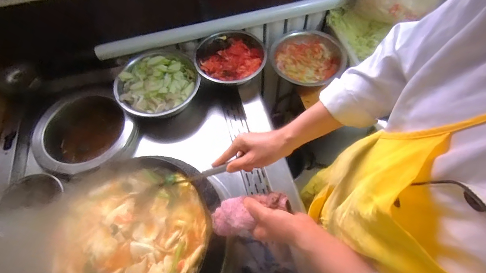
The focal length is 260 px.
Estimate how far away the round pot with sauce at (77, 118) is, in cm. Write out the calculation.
Endpoints: (34, 159), (122, 109)
Physical size ≈ 31.9 cm
Apparent size = √((122 - 34)² + (159 - 109)²) = 101 px
Depth = focal length × physical size / apparent size = 260 × 31.9 / 101 = 82.1 cm
